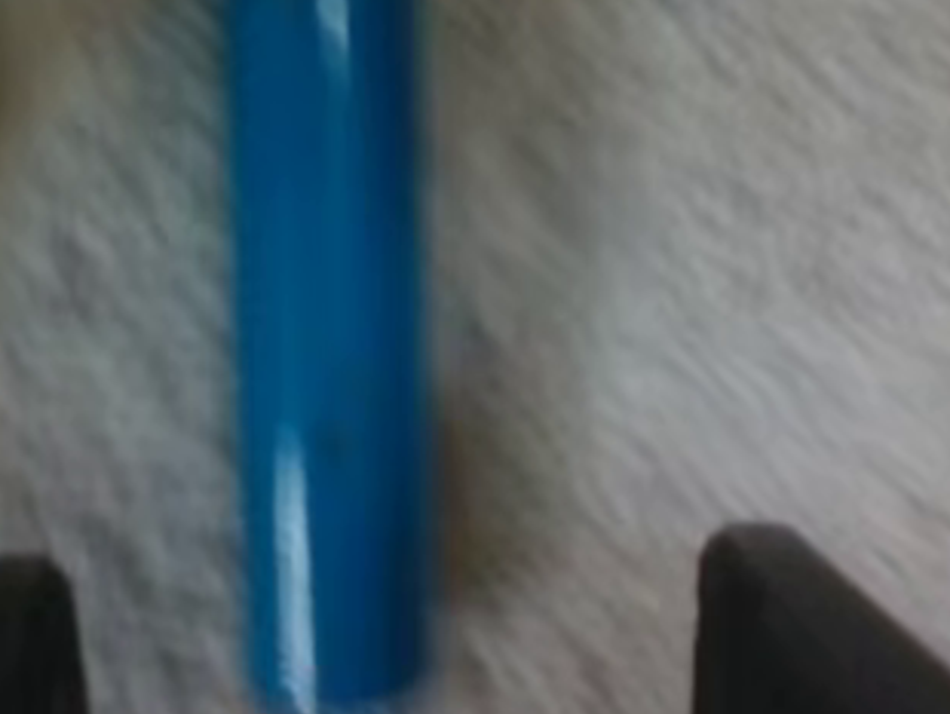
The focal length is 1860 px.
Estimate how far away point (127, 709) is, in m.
0.166
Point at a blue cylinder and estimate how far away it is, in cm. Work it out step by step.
Pixel: (323, 99)
Edges: (236, 342), (420, 337)
Size in the image = √((420 - 236)² + (342 - 337)²) = 184 px
True size ≈ 1.5 cm
Distance = focal length · true size / size in the image = 1860 · 1.5 / 184 = 15.2 cm
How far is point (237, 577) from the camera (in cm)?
16.6
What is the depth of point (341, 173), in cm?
14.7
